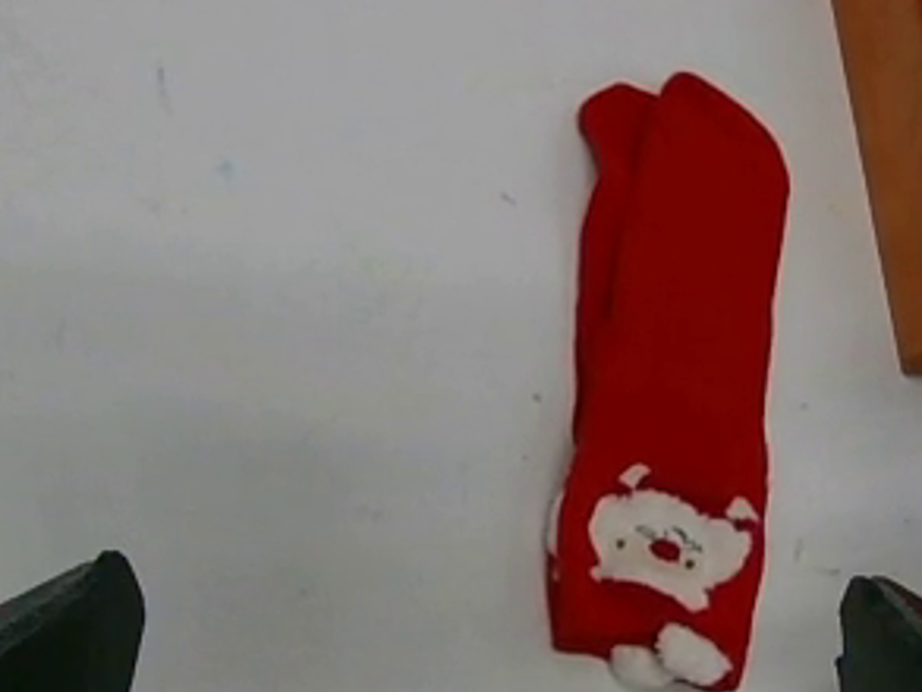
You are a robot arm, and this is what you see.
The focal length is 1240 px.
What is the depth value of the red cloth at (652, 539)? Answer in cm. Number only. 43.1
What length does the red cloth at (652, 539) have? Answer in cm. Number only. 23.5
